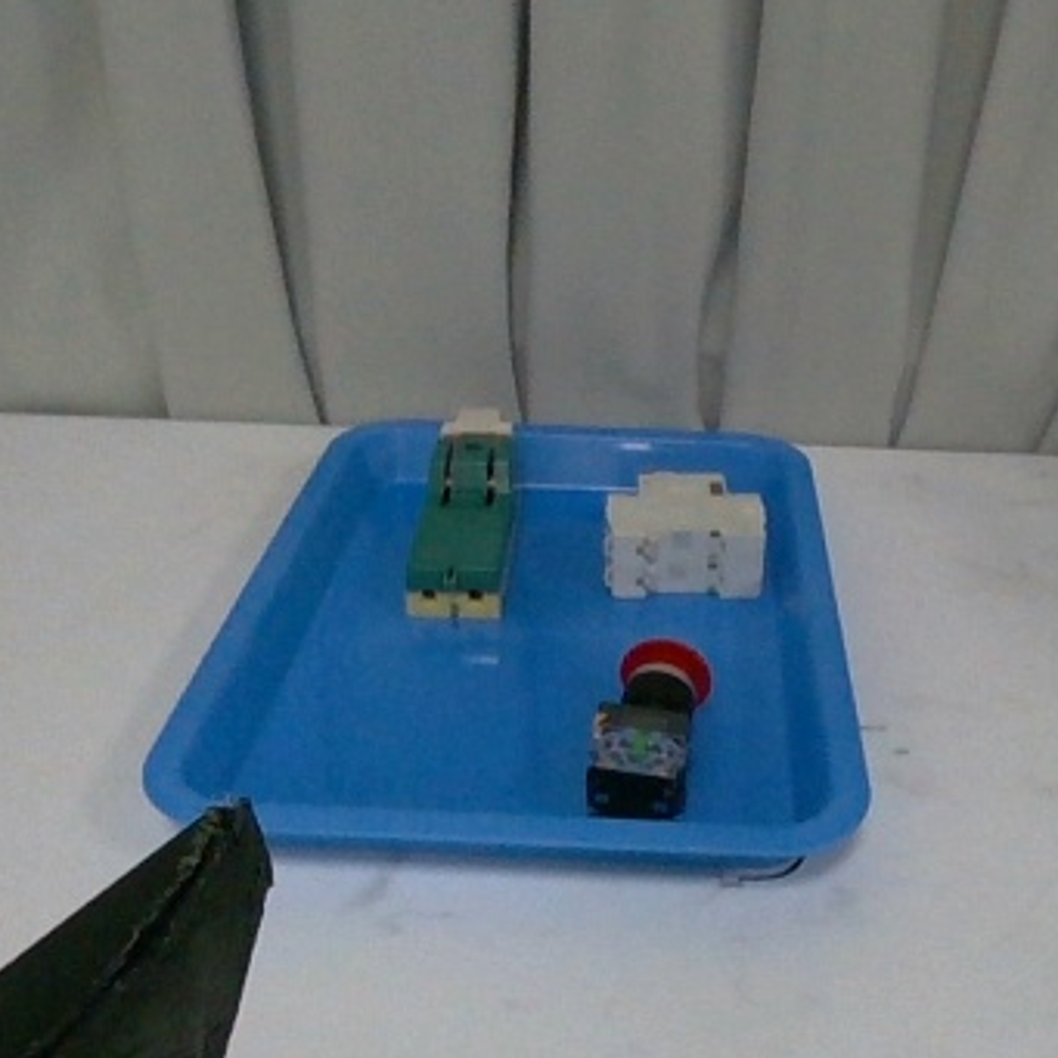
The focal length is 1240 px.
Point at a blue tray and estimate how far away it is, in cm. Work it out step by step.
Position in the image: (311, 699)
Endpoints: (224, 624), (844, 662)
Size in pixels = sqrt((844 - 224)^2 + (662 - 624)^2) = 621 px
Physical size ≈ 25.7 cm
Depth = focal length * physical size / size in pixels = 1240 * 25.7 / 621 = 51.3 cm
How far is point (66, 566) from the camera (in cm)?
61.4
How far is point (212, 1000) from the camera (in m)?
0.090
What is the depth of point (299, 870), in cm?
44.5
